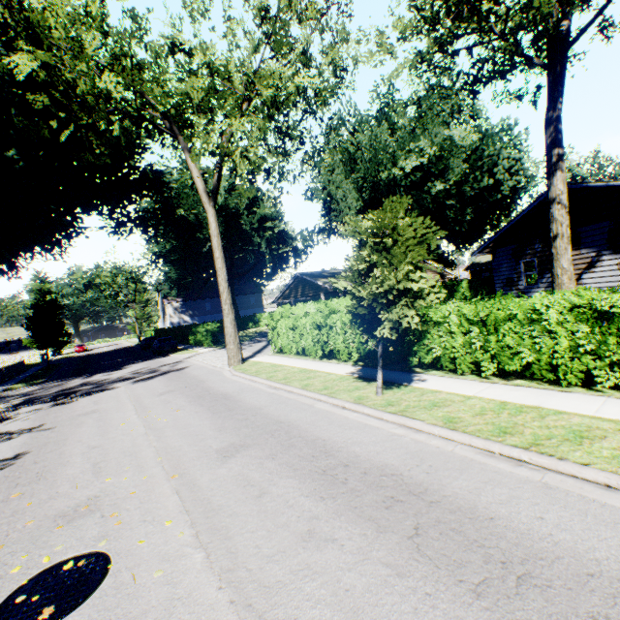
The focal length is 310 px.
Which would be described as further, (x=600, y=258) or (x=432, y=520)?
(x=600, y=258)

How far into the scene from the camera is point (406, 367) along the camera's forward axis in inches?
456

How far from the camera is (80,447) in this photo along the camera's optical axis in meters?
8.28

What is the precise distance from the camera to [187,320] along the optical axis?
61688 millimetres

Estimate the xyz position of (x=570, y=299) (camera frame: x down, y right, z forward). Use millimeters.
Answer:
(-238, 6077, 7242)

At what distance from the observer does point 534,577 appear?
2967 millimetres

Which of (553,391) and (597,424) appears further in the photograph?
(553,391)

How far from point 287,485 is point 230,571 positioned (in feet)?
5.32

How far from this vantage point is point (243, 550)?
3.83m

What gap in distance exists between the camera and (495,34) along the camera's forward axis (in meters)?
10.9

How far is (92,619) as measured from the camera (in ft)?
10.5

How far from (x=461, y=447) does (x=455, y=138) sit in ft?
117

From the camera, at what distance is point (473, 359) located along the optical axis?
9258 mm

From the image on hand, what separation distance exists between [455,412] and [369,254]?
4.15 m

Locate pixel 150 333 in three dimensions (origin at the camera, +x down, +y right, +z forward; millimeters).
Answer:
(4661, -31294, 60875)

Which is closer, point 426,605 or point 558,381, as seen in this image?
point 426,605

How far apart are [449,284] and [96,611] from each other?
2542cm

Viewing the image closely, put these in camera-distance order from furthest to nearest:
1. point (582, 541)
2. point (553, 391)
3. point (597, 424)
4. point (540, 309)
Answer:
point (540, 309), point (553, 391), point (597, 424), point (582, 541)

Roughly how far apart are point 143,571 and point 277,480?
6.95 ft

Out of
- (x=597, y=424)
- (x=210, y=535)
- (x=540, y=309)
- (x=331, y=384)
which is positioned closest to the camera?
(x=210, y=535)

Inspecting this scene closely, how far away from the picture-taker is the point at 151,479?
5.98m

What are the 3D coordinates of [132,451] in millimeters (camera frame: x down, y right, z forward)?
(3407, -4267, 7441)

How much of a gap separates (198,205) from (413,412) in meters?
45.5
